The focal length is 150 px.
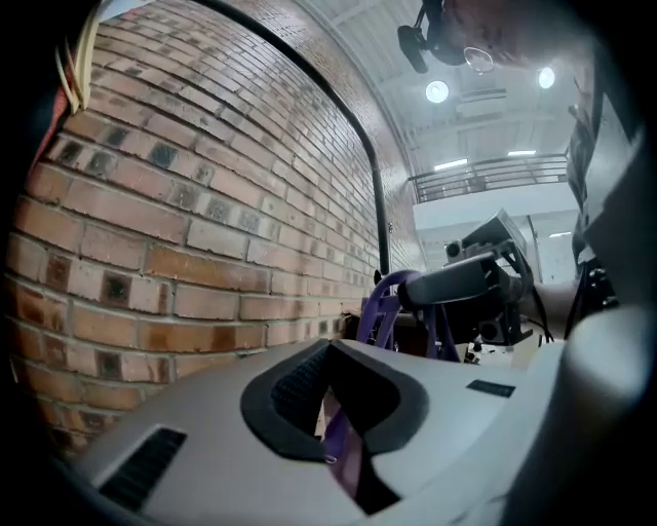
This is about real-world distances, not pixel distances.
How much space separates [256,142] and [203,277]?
36.4 cm

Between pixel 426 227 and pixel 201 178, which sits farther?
pixel 426 227

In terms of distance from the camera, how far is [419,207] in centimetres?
325.2

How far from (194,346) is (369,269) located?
0.775 m

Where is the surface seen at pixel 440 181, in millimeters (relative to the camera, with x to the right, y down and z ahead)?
(2906, -2135, 3292)

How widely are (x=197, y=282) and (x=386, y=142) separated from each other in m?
2.705

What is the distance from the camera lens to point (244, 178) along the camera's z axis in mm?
310

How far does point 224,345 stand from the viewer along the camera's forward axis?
25.0cm

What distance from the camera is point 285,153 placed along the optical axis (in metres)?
0.414

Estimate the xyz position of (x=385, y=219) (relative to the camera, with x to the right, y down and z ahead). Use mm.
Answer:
(125, -98, 333)

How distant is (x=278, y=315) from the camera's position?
1.181ft

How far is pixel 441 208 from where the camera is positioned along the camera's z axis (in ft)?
9.669

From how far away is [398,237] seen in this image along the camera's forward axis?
1.547 m

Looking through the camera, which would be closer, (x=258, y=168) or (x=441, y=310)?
(x=441, y=310)

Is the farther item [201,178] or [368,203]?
[368,203]

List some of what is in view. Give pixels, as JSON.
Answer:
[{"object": "thin purple strap", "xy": [344, 457]}]

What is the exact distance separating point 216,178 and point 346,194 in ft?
1.835

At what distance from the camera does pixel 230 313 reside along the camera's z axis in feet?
0.888
